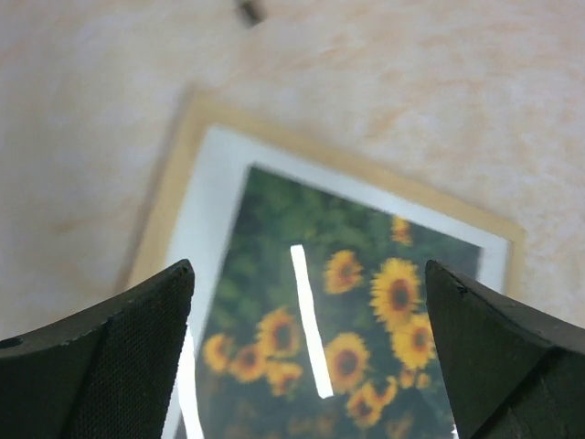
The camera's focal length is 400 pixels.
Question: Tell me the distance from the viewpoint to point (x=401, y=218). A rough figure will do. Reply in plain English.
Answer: It's roughly 43cm from the lens.

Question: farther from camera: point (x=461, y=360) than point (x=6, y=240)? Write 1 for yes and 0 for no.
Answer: 0

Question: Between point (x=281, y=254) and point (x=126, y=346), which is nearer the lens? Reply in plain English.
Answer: Point (x=126, y=346) is closer to the camera.

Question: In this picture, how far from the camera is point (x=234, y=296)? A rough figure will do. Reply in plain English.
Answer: Looks like 36cm.

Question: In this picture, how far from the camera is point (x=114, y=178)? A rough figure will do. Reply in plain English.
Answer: Looks like 33cm.

